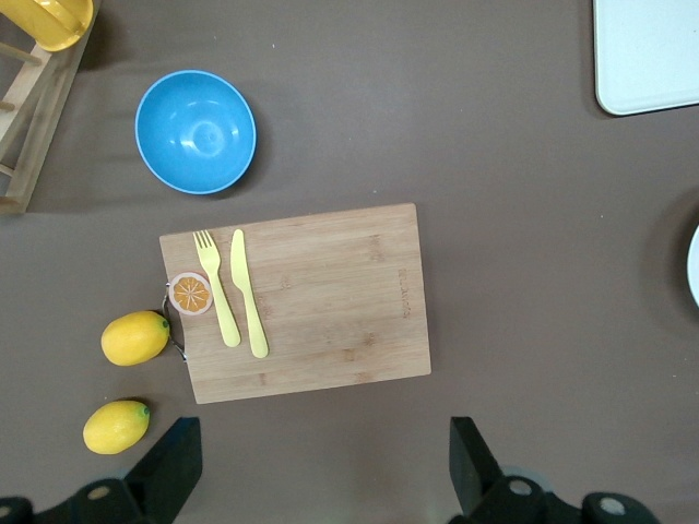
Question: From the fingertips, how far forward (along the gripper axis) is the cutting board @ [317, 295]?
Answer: ~39.4 centimeters

